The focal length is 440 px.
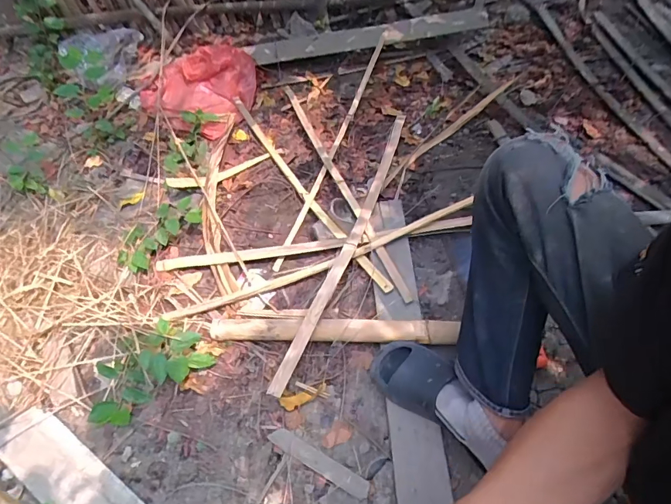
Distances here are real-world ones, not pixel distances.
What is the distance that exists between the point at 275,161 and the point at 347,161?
220mm

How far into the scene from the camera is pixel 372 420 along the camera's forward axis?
2.779 ft

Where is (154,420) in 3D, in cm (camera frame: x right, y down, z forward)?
(-36.8, 34.3, 89.0)

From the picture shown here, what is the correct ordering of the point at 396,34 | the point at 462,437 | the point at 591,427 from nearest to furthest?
the point at 591,427
the point at 462,437
the point at 396,34

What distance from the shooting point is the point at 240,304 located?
3.328 feet

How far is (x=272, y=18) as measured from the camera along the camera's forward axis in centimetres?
150.0

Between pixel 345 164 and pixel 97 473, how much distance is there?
2.904 ft

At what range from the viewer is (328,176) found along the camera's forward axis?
1.16 meters

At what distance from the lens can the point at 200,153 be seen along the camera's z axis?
1.29 m

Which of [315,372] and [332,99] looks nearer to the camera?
[315,372]

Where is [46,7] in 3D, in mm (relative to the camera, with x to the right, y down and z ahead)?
(-953, -807, 1440)

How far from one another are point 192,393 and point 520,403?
64.0 cm

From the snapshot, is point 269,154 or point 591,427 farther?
point 269,154

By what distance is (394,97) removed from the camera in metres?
1.35

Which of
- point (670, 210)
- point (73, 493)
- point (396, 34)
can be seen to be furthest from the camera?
point (396, 34)

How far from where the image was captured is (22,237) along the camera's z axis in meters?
1.10

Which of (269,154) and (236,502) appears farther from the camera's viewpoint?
(269,154)

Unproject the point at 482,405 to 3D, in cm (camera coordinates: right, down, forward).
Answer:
(23.8, 24.8, 70.4)

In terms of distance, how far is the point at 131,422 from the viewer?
88.6 cm

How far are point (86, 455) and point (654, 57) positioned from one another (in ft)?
5.74

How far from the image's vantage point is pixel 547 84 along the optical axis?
4.310ft

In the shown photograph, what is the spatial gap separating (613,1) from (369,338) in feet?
4.76

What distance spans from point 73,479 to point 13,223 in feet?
2.29
